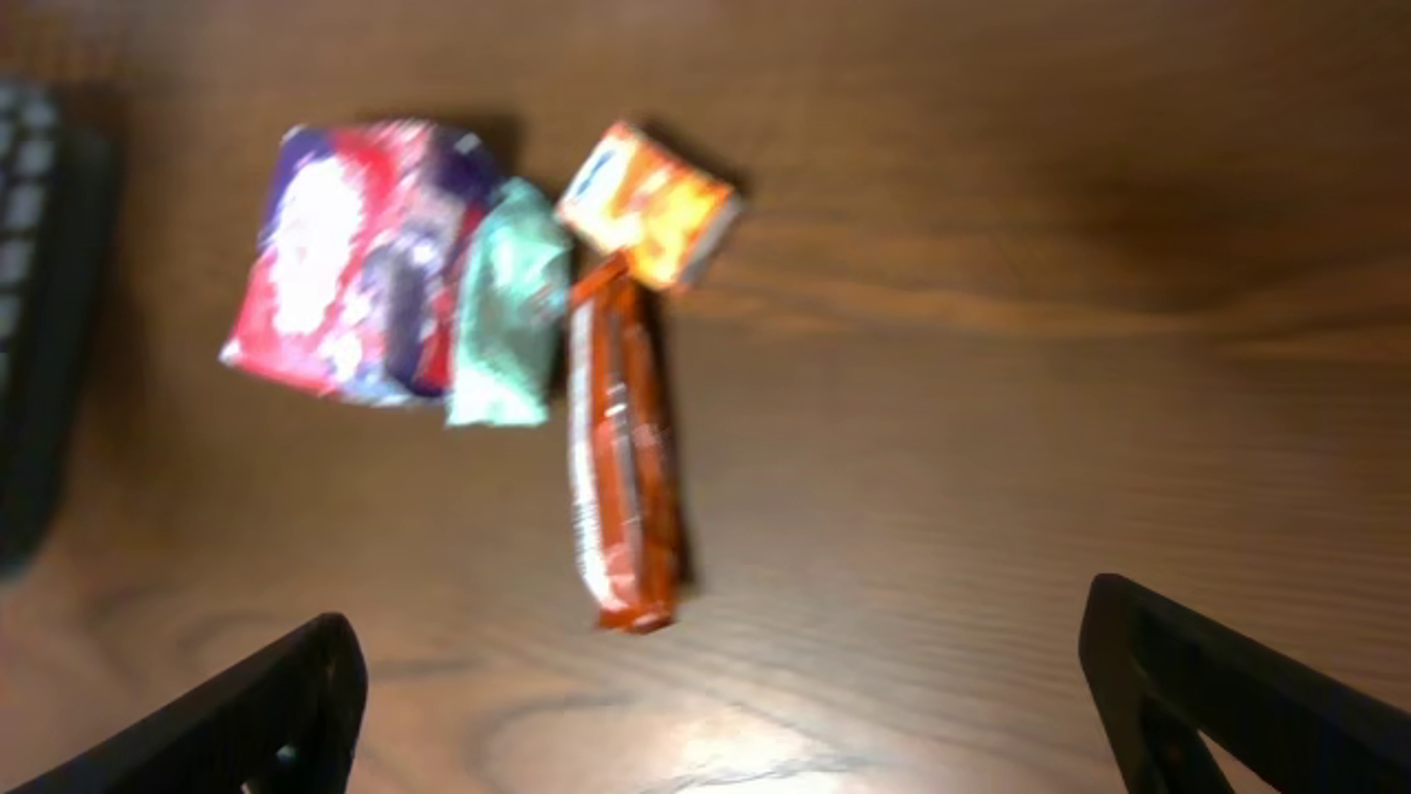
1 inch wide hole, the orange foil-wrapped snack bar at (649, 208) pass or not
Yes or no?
No.

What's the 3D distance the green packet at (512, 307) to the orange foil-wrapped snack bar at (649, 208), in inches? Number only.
3.3

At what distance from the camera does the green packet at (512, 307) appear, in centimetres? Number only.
34.6

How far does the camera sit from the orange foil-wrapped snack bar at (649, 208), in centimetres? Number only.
32.4

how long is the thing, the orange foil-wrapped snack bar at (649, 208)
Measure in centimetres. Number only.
7.3

